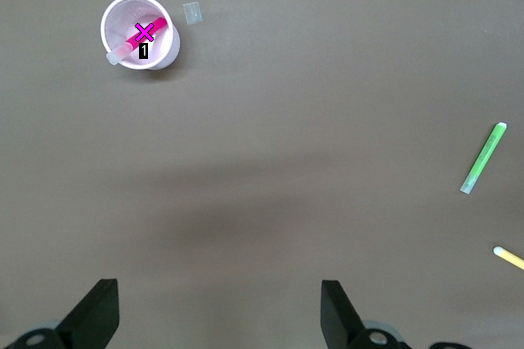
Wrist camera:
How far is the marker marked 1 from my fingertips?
401 mm.
